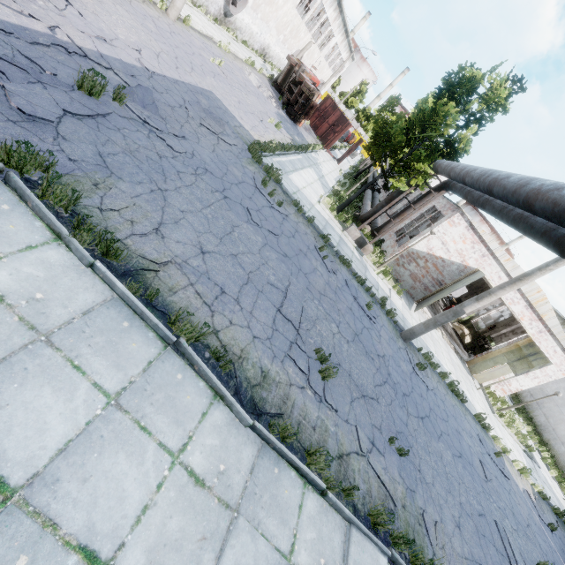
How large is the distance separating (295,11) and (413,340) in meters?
34.6

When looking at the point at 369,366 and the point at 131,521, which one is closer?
the point at 131,521

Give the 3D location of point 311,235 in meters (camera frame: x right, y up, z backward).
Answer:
(1.11, 1.83, -10.96)

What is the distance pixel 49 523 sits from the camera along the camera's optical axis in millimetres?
2348

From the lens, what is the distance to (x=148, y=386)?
11.5 feet

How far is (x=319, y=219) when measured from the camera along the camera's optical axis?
12.9 m

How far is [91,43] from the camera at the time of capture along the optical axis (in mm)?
6965

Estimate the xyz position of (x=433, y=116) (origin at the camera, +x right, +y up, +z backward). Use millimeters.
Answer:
(6896, 7539, -12867)

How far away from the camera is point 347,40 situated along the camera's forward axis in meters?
45.4

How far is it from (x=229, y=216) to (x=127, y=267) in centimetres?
354

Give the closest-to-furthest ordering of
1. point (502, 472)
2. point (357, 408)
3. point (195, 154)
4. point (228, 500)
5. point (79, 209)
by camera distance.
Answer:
point (228, 500)
point (79, 209)
point (357, 408)
point (195, 154)
point (502, 472)

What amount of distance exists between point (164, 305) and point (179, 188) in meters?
3.22

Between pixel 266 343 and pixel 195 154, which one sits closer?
pixel 266 343

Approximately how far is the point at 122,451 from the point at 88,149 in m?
4.91

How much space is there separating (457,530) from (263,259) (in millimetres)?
8108

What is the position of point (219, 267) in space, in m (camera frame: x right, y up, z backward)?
(-1.30, 0.30, -5.80)

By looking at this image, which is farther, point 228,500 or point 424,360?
point 424,360

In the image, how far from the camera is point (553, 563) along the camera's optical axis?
10.3 meters

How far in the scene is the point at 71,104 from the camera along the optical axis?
5.25 meters

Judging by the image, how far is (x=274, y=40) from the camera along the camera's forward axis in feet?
99.7

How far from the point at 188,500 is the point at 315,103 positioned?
82.9 ft

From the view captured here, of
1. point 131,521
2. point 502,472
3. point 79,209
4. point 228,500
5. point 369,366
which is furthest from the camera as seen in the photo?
point 502,472

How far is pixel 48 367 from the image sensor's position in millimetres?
2908
